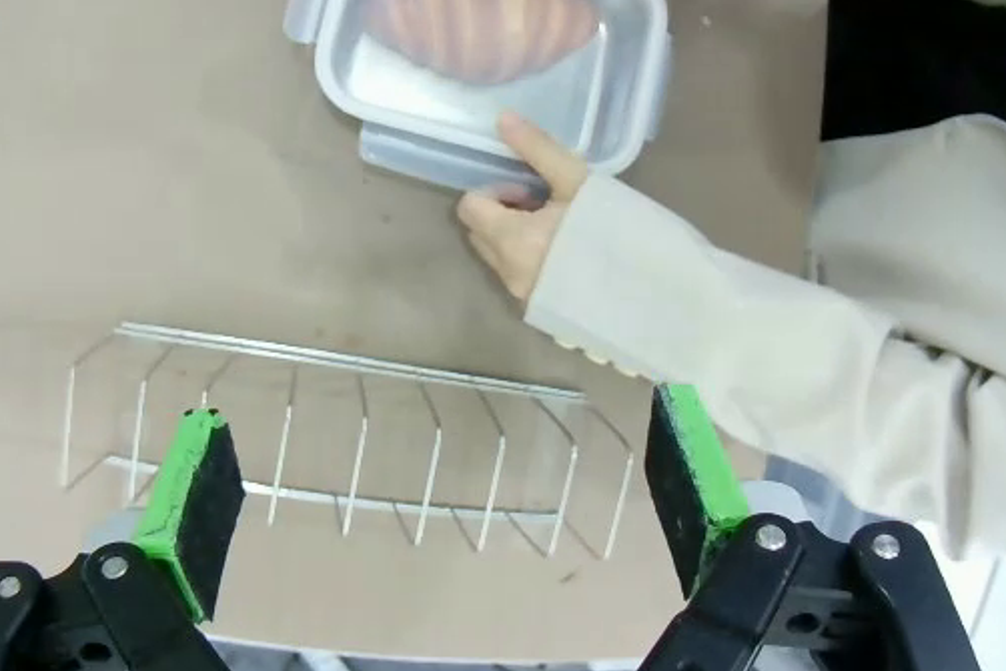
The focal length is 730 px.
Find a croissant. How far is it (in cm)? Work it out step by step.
Location: (491, 25)
Opposite edges: (370, 34), (596, 16)
Span in pixels = sqrt((596 - 370)**2 + (34 - 16)**2) = 227 px
True span ~ 13.9 cm
Distance = focal length * true span / span in pixels = 730 * 13.9 / 227 = 44.7 cm
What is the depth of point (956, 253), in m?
0.372
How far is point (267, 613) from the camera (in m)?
0.444
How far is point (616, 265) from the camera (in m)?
0.351
